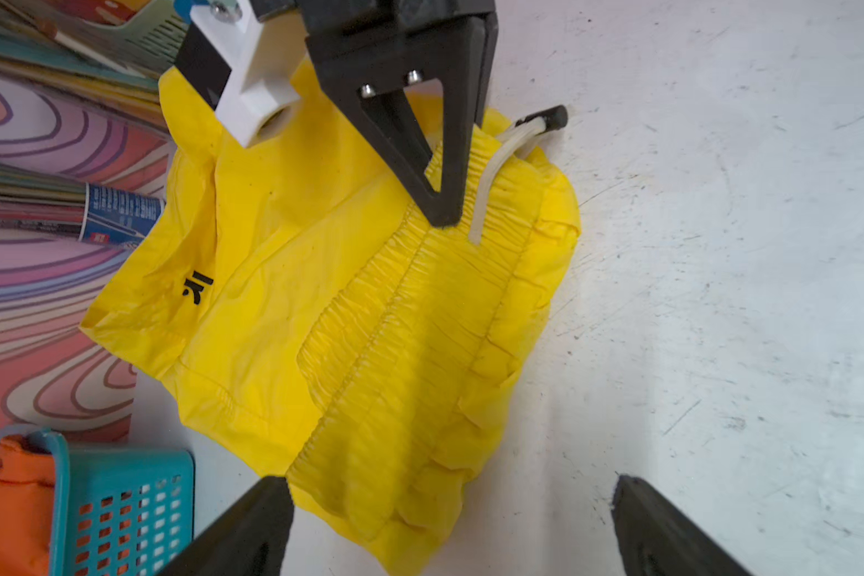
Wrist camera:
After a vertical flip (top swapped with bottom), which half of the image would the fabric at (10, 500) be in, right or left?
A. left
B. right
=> A
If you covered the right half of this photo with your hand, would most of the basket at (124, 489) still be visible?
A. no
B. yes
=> B
